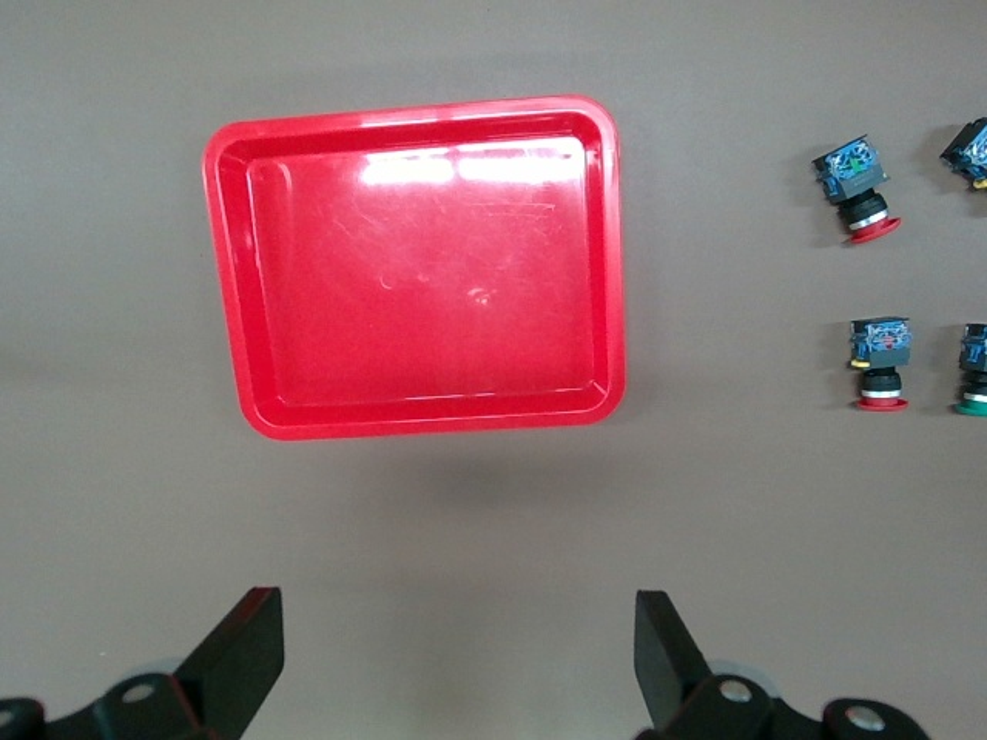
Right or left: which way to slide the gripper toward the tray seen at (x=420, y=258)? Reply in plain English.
The tray seen at (x=420, y=258) is positioned to the gripper's left.
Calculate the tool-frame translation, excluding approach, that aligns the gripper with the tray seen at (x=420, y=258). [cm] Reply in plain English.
Aligning the claw with the tray seen at (x=420, y=258) in the end effector's frame takes 5.7 cm to the left and 13.3 cm up.
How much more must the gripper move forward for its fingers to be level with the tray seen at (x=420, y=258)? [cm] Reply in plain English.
The fingertips would draw even with the tray seen at (x=420, y=258) after a forward move of 36.2 cm.
